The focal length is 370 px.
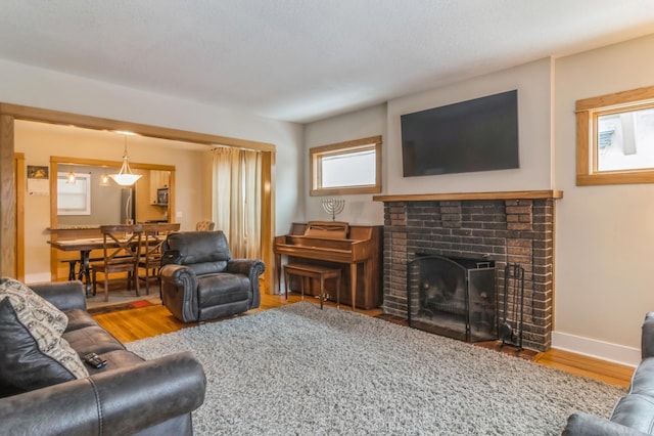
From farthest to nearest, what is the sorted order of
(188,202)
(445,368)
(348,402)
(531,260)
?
1. (188,202)
2. (531,260)
3. (445,368)
4. (348,402)

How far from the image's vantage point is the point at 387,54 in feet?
10.4

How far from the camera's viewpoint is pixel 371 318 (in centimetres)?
411

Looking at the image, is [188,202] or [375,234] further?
[188,202]

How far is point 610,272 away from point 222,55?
3751 mm

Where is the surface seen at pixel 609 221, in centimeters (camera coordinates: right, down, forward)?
(234, 3, 305)

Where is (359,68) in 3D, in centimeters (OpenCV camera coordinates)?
(30, -141, 347)

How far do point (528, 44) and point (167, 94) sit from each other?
12.2 ft

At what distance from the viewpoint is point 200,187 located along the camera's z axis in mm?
8133

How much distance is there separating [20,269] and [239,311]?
14.9 feet

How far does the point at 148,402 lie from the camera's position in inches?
51.4

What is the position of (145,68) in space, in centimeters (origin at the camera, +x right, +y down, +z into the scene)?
(-170, -140, 345)

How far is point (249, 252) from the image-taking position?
641 centimetres

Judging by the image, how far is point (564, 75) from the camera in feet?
10.7

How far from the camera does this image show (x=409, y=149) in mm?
4254

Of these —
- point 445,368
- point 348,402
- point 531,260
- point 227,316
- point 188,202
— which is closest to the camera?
point 348,402

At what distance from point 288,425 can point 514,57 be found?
341cm

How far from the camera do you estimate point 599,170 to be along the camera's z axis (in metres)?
3.13

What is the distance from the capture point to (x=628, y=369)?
289 centimetres

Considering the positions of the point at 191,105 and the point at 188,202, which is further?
the point at 188,202

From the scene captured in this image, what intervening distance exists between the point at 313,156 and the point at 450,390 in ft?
13.1

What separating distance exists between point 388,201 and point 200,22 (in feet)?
8.75

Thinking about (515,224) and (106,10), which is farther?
(515,224)
